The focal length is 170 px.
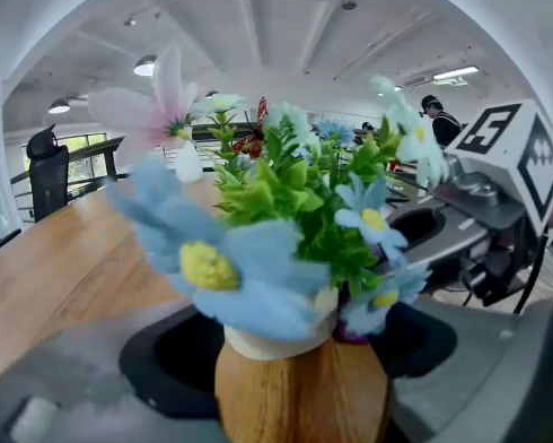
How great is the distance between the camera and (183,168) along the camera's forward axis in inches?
22.15

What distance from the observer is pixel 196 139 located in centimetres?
75.9

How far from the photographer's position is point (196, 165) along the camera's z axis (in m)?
0.590

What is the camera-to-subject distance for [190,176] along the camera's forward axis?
1.912ft

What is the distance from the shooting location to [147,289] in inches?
7.16

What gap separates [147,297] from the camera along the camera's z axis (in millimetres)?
172
